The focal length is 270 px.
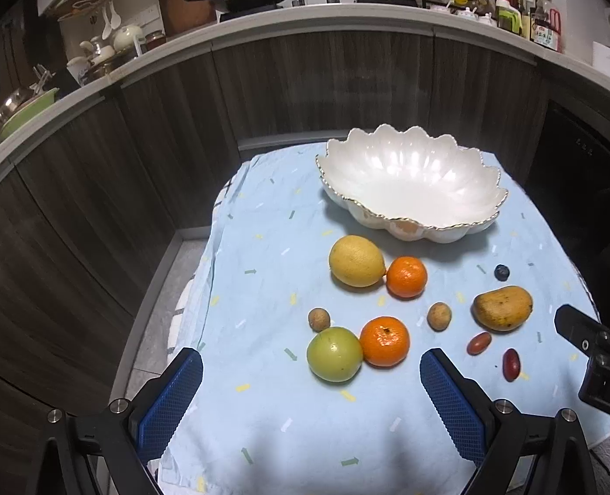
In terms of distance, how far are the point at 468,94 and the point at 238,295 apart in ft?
2.597

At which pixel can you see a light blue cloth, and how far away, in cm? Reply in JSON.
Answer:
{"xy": [270, 414], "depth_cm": 20.6}

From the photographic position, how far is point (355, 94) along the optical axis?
2.116 ft

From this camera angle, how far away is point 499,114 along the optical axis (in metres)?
0.586

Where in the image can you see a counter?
[314,13]

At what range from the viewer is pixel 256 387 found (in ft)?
0.741

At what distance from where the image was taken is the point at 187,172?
86.2 centimetres

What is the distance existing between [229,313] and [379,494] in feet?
0.796

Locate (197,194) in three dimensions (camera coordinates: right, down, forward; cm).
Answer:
(-40.1, -20.4, 93.4)

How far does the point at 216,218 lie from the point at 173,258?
76.8 centimetres

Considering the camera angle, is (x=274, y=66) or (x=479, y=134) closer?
(x=274, y=66)

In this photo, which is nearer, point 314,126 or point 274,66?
point 274,66

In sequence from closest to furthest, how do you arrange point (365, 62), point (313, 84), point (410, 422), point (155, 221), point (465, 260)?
point (410, 422) → point (465, 260) → point (365, 62) → point (313, 84) → point (155, 221)

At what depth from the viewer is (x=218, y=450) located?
0.182 m

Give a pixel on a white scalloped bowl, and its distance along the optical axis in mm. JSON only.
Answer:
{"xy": [409, 184], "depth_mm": 420}

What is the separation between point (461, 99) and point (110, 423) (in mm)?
888

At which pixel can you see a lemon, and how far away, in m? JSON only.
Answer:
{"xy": [355, 261], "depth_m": 0.266}

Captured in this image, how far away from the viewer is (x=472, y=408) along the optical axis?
58 millimetres

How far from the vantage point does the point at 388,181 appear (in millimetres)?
429

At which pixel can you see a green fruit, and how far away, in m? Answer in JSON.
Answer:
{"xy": [334, 360], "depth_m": 0.200}

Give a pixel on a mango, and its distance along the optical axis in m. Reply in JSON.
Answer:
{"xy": [503, 306], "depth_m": 0.215}

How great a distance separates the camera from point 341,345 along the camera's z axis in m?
0.205

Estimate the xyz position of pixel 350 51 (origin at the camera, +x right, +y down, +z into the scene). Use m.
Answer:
(0.112, -0.517, 0.552)
